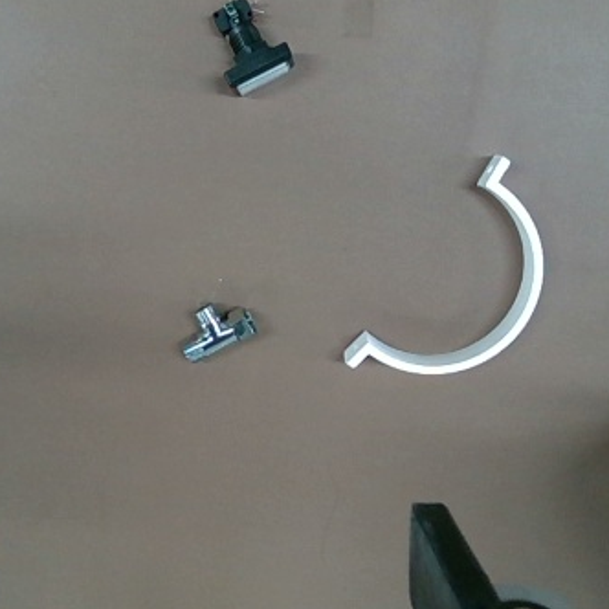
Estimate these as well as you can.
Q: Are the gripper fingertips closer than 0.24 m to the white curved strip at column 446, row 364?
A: No
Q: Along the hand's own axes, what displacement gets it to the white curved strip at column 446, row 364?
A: Right by 0.162 m; down by 0.057 m; forward by 0.383 m
